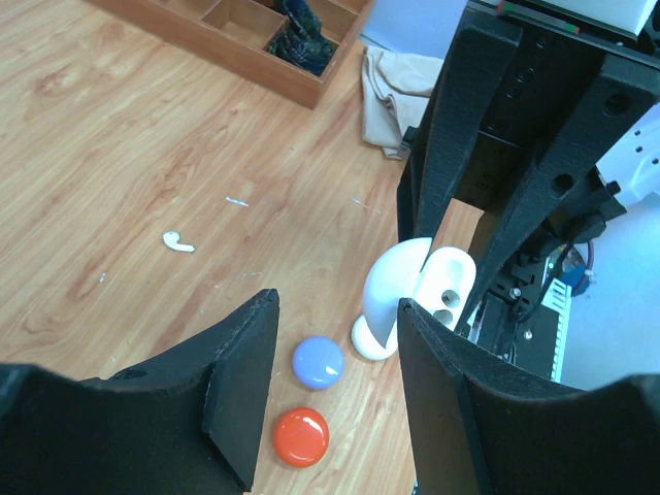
The width across the orange-red round puck near (301,437) works out to 4.7 centimeters.
The z-distance from the camera to the orange-red round puck near (301,437) is 34.5 centimeters.
